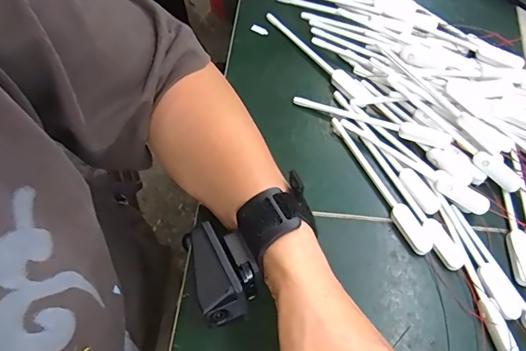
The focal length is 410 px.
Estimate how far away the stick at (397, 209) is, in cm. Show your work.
Edges: (331, 121), (428, 252)
True span: about 14.0 cm
Span in the image = sqrt((428 - 331)^2 + (252 - 121)^2) = 163 px
Depth = focal length * true span / span in the image = 410 * 14.0 / 163 = 35.2 cm
